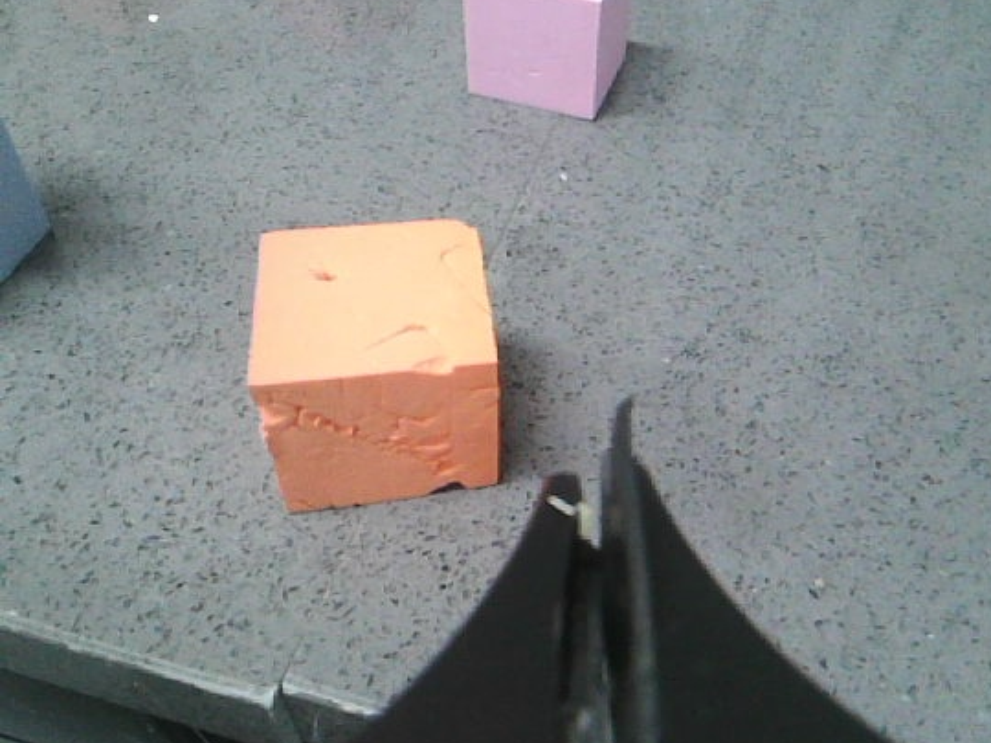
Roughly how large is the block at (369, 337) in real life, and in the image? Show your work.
Physical size ≈ 8.1 cm
Edges: (361, 226), (382, 499)
Size in pixels = √((382 - 361)² + (499 - 226)²) = 274 px
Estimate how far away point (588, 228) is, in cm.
36.9
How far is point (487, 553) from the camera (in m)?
0.264
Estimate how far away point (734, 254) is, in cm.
36.4
